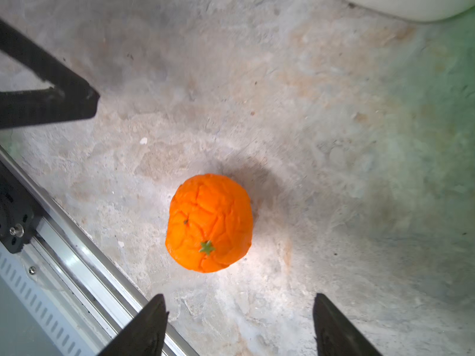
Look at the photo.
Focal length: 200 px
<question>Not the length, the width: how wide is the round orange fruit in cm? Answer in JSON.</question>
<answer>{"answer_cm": 6.2}</answer>
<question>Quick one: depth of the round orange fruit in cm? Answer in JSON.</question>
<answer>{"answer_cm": 13.6}</answer>
